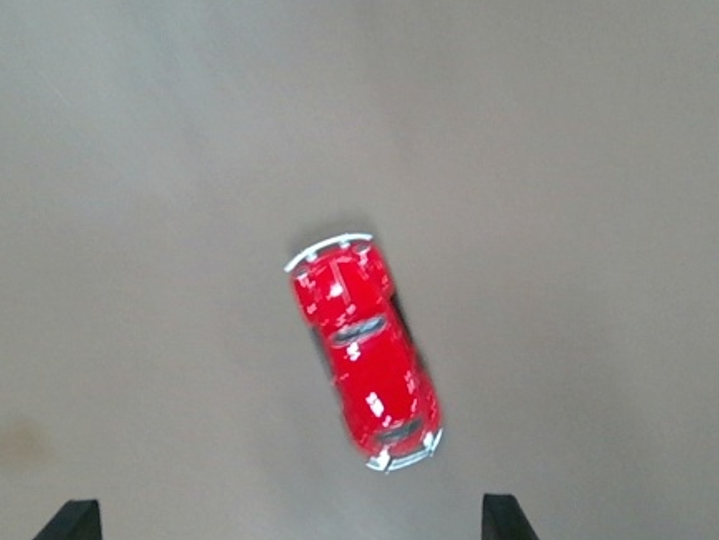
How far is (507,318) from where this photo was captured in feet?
1.08

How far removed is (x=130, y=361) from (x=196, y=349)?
3.4 cm

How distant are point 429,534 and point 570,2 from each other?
0.28m

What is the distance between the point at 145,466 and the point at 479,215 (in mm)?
210

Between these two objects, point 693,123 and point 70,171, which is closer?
point 70,171

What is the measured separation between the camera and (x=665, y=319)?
0.34m

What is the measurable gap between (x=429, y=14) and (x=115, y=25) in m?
0.15

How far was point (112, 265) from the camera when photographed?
313 mm

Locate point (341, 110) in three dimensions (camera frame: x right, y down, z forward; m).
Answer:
(-0.009, -0.079, 0.317)

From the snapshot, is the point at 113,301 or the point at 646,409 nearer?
the point at 113,301

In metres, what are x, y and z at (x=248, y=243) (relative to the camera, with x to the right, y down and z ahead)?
(-0.055, -0.013, 0.318)

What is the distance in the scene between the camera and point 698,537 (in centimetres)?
34.7

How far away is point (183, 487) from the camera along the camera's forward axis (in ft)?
1.06

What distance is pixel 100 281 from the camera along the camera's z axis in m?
0.31

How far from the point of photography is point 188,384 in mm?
320

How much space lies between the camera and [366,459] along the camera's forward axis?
0.33 m

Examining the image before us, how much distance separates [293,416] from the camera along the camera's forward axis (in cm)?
32.5

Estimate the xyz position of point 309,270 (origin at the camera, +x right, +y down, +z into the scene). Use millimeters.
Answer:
(-24, 0, 307)

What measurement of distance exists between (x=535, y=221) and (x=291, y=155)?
0.13 meters

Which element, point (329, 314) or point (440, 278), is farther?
point (440, 278)

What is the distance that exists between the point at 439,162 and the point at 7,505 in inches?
10.93
